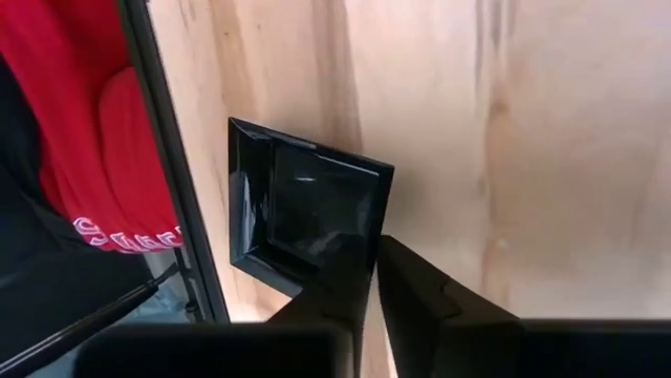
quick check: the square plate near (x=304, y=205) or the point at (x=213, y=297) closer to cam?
The square plate near (x=304, y=205).
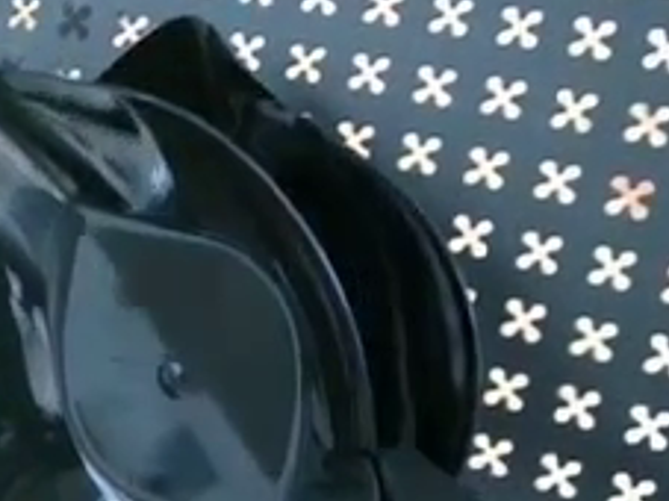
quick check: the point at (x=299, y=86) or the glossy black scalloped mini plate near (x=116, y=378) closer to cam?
The glossy black scalloped mini plate near (x=116, y=378).
